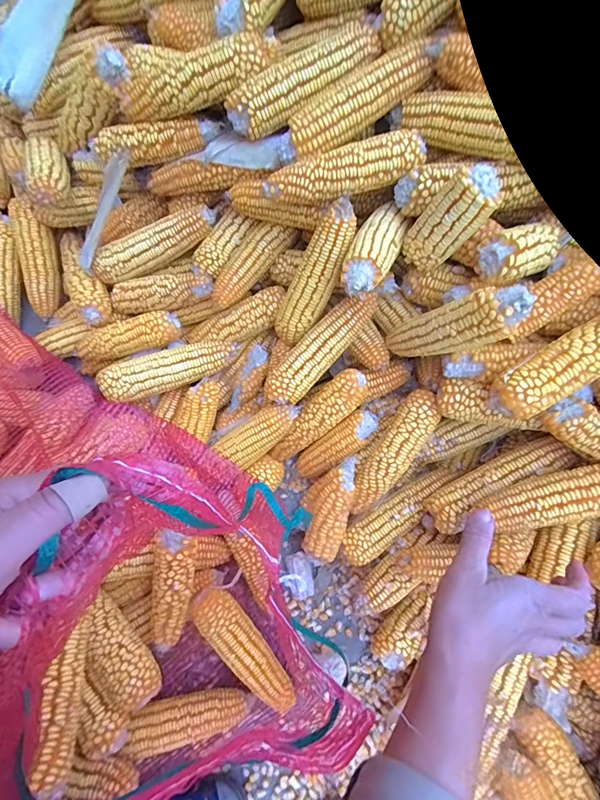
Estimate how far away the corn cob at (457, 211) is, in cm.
36.8
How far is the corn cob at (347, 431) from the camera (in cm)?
50.8
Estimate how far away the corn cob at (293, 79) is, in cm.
38.0
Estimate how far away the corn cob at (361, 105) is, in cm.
37.7
